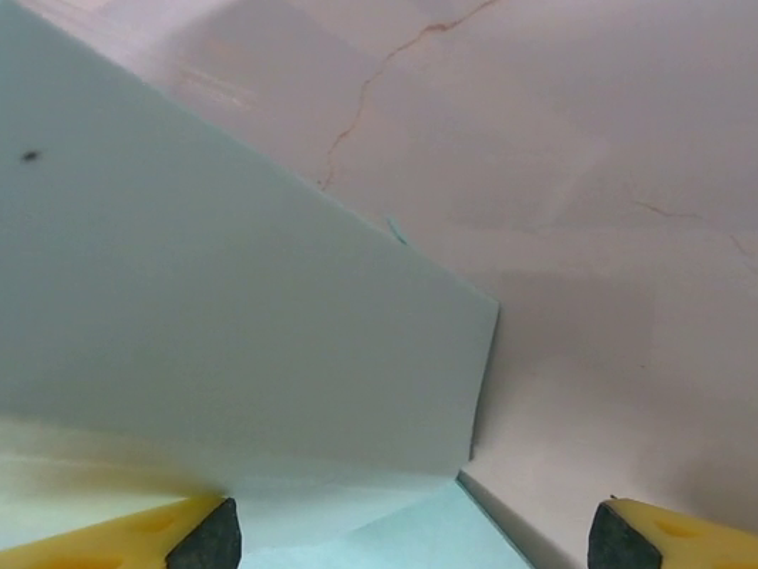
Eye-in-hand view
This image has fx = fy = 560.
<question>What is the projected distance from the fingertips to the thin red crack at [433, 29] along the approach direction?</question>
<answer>Looking down the gripper's axis, the fingertips are behind the thin red crack at [433, 29] by 9.7 centimetres.</answer>
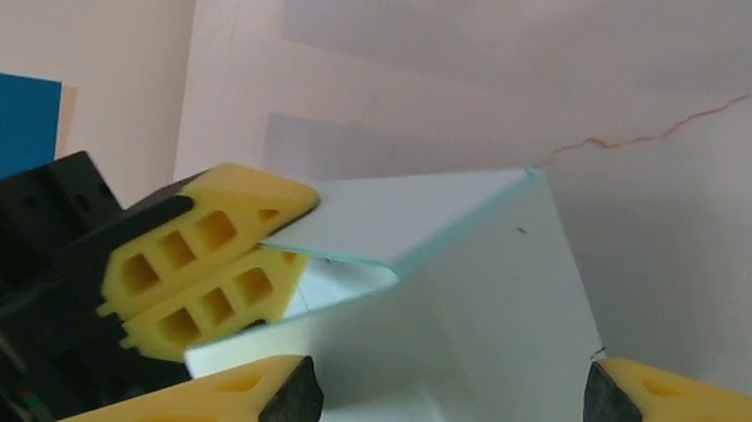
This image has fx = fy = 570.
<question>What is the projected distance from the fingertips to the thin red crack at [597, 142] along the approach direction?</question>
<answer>Looking down the gripper's axis, the fingertips are behind the thin red crack at [597, 142] by 8.8 centimetres.</answer>
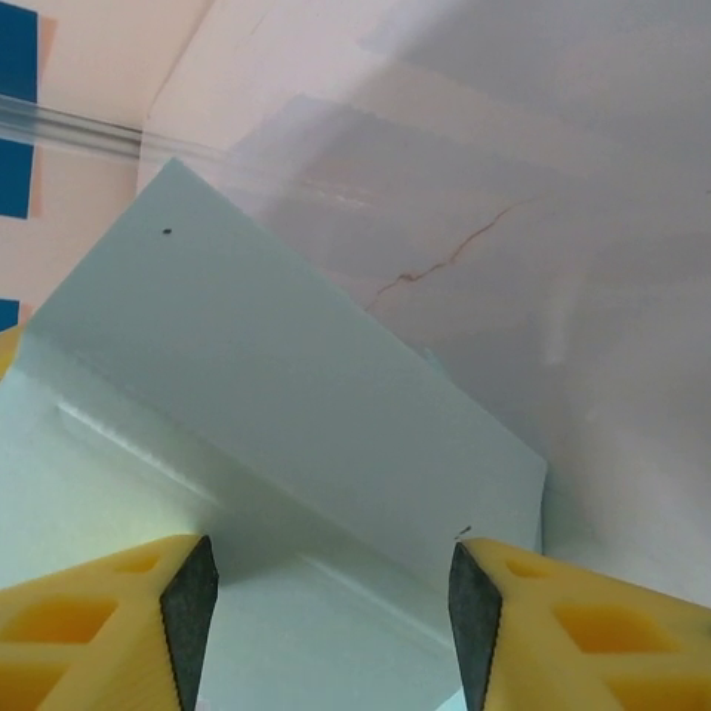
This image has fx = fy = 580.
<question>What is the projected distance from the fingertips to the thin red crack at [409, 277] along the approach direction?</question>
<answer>Looking down the gripper's axis, the fingertips are behind the thin red crack at [409, 277] by 10.6 centimetres.</answer>
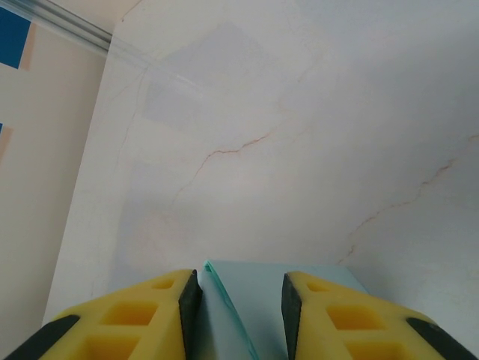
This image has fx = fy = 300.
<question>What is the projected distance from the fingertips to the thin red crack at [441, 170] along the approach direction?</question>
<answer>Looking down the gripper's axis, the fingertips are behind the thin red crack at [441, 170] by 6.2 centimetres.</answer>
